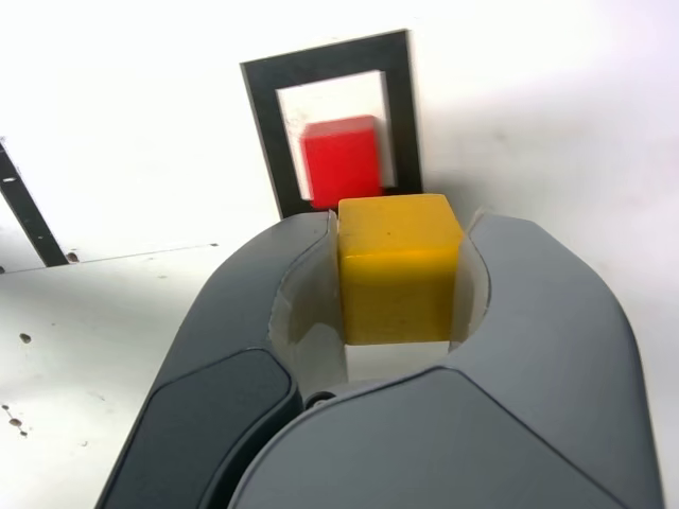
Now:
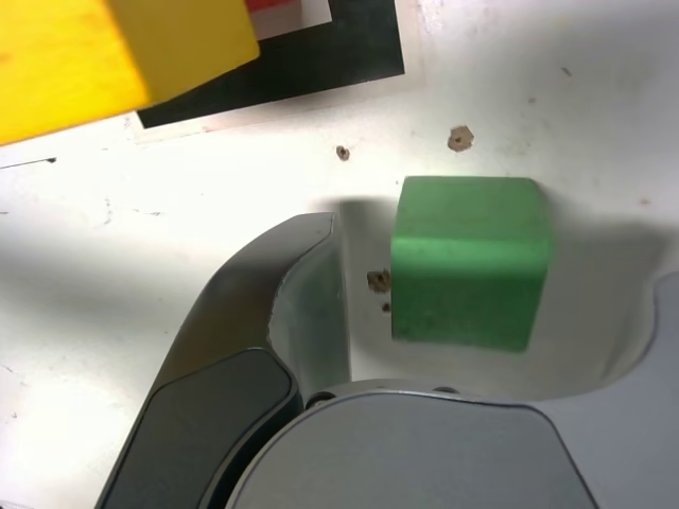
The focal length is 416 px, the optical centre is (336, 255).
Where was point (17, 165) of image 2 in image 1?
[187, 248]
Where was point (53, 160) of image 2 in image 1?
[215, 244]
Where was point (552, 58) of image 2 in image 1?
[486, 203]
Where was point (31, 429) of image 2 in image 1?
[94, 457]
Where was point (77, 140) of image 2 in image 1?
[236, 233]
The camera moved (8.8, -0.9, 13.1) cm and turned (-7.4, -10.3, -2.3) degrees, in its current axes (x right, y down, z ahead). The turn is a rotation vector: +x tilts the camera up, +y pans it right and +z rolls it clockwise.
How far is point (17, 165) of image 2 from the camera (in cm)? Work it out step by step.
Match in image 1: (187, 248)
Lens distortion: small
With the camera's turn undone = (187, 248) rotated by (7.4, 10.3, 2.3) degrees = (267, 191)
Shift in x = 267 - 17 = 250 px
Pixels from centre = 267 - 336 = -69 px
Depth = (focal length · move right - pixels from centre · move ahead) / shift = (416 · 8.8 - (-69) · 13.1) / 250 = (3660.8 - (-903.9)) / 250 = 4564.7 / 250 = 18.3 cm
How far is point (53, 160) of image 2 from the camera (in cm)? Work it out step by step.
Match in image 1: (215, 244)
Lens distortion: small
With the camera's turn undone = (215, 244) rotated by (7.4, 10.3, 2.3) degrees = (294, 188)
Shift in x = 294 - 53 = 241 px
Pixels from centre = 294 - 336 = -42 px
Depth = (focal length · move right - pixels from centre · move ahead) / shift = (416 · 8.8 - (-42) · 13.1) / 241 = (3660.8 - (-550.2)) / 241 = 4211 / 241 = 17.5 cm
